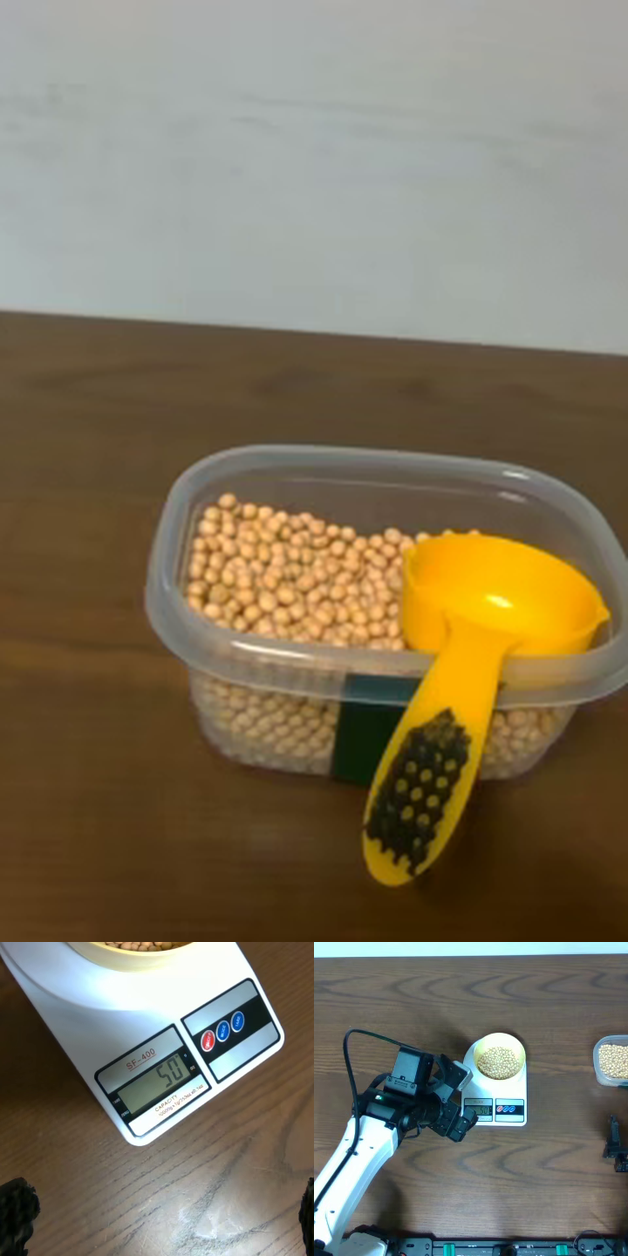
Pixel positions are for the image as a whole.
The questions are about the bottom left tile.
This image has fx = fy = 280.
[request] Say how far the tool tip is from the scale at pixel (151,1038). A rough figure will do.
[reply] 0.12 m
